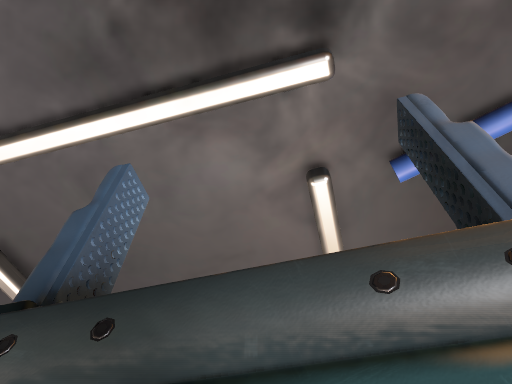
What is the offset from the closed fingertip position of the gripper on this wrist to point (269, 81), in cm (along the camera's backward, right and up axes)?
(-4.0, 0.5, 4.2)

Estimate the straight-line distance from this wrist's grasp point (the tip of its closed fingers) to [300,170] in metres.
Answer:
0.095

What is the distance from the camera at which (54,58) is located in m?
0.200

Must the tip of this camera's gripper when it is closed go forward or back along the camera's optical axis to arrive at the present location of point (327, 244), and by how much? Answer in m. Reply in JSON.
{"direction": "forward", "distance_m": 0.109}

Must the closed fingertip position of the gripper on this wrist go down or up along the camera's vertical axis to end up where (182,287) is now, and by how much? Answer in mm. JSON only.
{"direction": "down", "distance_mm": 35}

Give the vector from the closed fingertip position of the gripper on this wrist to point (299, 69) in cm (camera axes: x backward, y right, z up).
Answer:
(-3.6, 2.0, 4.7)

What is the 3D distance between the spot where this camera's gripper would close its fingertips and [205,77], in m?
0.079

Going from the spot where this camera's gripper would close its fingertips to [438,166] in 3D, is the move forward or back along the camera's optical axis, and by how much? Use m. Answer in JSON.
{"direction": "back", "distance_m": 0.043}

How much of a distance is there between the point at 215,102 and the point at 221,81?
0.012 meters

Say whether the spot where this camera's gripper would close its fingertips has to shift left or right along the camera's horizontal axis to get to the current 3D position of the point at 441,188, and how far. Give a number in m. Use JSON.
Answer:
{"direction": "right", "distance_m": 0.055}

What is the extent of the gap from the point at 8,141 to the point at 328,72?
19.0cm

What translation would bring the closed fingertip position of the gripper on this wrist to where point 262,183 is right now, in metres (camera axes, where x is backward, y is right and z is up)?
(-0.097, 0.002, -0.011)

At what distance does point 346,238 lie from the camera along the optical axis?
0.915ft

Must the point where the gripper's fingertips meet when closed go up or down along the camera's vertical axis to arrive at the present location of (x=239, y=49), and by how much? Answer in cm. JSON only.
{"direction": "up", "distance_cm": 6.1}

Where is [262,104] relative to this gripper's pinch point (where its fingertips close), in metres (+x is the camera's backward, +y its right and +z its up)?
(-0.064, 0.001, 0.036)

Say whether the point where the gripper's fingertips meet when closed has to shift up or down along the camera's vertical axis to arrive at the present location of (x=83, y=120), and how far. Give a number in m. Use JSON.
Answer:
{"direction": "up", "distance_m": 0.024}

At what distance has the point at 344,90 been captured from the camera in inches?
8.28

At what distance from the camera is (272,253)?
288mm

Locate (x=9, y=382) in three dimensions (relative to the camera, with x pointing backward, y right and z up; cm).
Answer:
(-6.2, -4.2, -3.3)
